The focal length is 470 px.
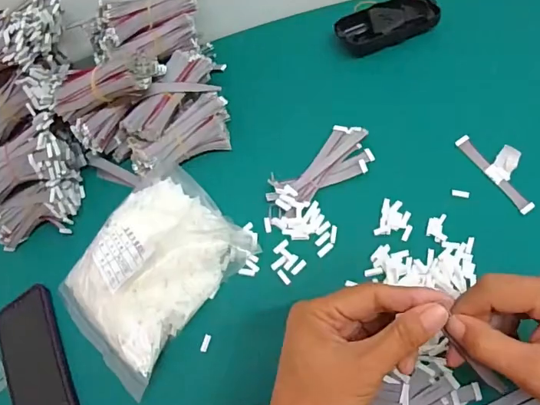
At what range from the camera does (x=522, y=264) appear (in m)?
0.325

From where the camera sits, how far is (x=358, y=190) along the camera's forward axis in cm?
38.9

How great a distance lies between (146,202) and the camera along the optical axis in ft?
1.366

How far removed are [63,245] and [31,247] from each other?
4.9cm

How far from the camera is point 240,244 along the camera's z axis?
0.391 metres

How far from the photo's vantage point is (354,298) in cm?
25.5

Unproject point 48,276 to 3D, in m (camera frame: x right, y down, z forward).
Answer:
(-0.227, 0.067, 0.436)

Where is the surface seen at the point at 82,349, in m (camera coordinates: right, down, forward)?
(-0.173, 0.125, 0.386)

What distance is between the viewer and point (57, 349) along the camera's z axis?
15.35 inches

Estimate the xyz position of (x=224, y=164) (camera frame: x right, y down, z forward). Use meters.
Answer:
(-0.043, -0.035, 0.438)

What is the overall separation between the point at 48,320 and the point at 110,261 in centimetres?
10.5

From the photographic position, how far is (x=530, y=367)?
0.202 metres

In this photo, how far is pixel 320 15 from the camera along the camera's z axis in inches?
20.05

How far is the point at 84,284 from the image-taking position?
1.273ft
